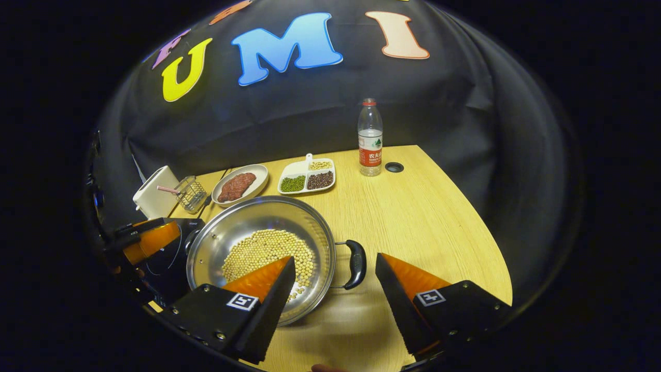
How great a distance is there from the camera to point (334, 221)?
0.332 meters

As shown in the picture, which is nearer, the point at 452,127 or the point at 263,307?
the point at 263,307

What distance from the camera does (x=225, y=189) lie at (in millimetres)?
466

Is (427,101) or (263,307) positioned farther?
(427,101)

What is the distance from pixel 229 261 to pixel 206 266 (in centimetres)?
5.5

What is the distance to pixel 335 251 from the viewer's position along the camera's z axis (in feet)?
0.652

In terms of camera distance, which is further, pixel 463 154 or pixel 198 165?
pixel 198 165

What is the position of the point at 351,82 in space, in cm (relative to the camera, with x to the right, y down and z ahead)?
(6.4, -35.9, 41.6)

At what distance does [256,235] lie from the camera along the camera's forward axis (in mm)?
322

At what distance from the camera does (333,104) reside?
46.9cm

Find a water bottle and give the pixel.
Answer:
[370,137]

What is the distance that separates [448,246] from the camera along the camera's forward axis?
0.738 ft

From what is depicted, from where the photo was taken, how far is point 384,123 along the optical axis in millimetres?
503

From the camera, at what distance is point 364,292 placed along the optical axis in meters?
0.198

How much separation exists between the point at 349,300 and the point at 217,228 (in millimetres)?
296

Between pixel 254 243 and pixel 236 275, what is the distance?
0.296 feet

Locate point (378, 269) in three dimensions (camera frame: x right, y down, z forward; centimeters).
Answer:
(4.5, 8.7, 13.2)

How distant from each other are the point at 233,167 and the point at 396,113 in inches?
26.47

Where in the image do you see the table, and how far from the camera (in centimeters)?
(423, 217), 29.4 centimeters
